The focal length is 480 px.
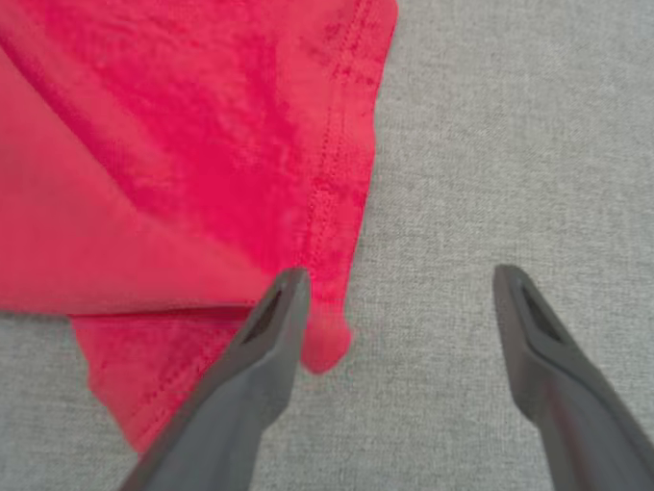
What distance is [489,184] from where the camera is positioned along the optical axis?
0.177 m

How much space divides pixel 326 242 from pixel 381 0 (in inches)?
4.10

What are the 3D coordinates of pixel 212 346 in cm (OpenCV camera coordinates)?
(-3.3, 3.0, 14.4)

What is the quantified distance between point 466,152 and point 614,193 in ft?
0.210

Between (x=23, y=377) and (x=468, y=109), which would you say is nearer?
(x=23, y=377)

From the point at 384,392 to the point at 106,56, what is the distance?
15.1 centimetres

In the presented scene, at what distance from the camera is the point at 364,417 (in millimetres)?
154

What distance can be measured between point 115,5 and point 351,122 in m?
0.095

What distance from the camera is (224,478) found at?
0.067m

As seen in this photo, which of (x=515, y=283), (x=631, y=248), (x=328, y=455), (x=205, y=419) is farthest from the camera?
(x=631, y=248)

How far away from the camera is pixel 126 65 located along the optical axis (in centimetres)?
17.3

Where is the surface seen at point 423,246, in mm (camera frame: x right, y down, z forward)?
(35, 1, 168)

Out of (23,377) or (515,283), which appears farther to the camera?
(23,377)

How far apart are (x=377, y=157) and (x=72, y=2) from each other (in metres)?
0.122

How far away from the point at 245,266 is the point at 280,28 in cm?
9.2

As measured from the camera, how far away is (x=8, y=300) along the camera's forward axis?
0.475ft

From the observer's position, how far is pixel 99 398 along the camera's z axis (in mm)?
152

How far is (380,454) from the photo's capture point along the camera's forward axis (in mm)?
153

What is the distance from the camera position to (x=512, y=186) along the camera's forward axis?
0.582 ft

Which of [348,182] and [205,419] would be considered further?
[348,182]

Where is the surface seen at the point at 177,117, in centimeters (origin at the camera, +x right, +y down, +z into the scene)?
(-5.1, -4.4, 16.9)

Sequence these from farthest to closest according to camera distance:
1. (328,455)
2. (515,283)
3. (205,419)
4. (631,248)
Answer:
(631,248), (328,455), (515,283), (205,419)

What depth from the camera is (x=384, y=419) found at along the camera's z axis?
0.154 meters
